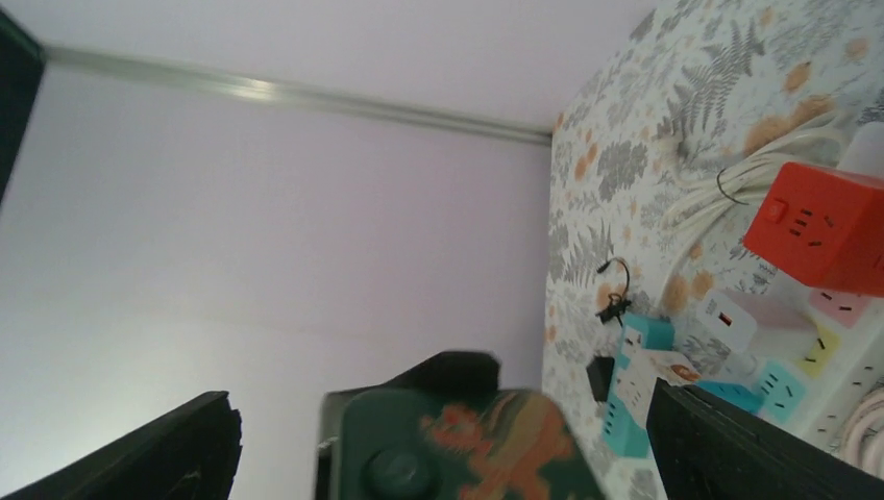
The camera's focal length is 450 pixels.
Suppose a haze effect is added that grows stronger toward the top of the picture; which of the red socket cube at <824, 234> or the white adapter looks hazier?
the red socket cube
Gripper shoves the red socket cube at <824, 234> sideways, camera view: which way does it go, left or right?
right
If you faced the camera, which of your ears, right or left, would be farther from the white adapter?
right
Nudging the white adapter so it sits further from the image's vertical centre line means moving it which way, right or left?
right
